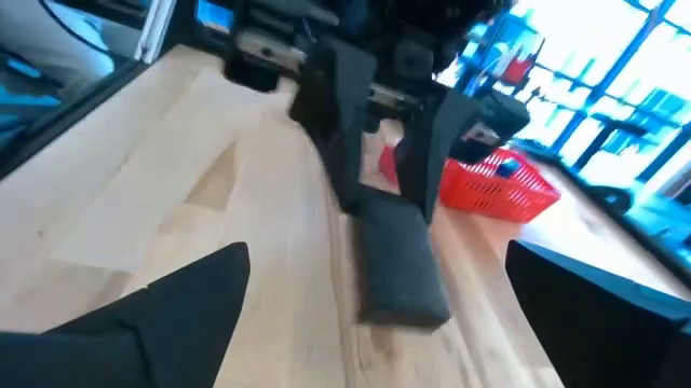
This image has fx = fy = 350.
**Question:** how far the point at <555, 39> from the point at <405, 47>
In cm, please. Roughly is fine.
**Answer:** The point at <405, 47> lies at a distance from the point at <555, 39> of about 318 cm.

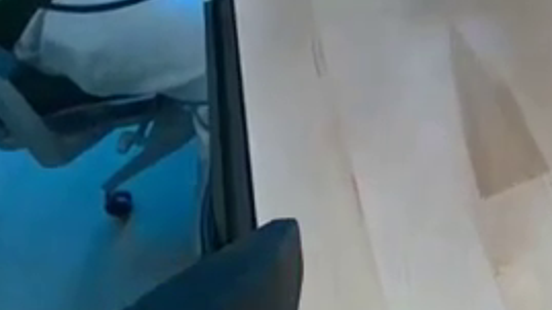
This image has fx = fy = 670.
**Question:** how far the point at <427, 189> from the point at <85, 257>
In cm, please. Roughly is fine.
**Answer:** The point at <85, 257> lies at a distance from the point at <427, 189> of about 148 cm.

